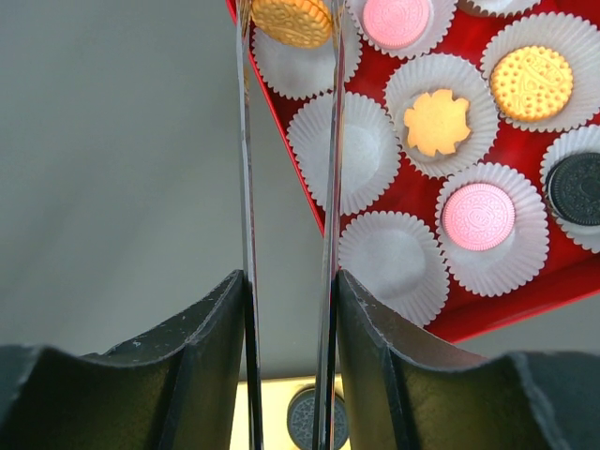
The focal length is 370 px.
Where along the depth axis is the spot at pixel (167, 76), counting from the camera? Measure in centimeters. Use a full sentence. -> In camera coordinates, the spot at pixel (167, 76) has a depth of 28.3 cm.
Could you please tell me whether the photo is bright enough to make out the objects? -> Yes, it is well lit.
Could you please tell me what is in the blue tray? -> The tray is red, not blue; it holds paper cups and round pieces.
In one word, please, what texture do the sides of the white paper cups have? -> Pleated
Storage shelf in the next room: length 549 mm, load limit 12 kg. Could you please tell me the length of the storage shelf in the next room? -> 549 mm
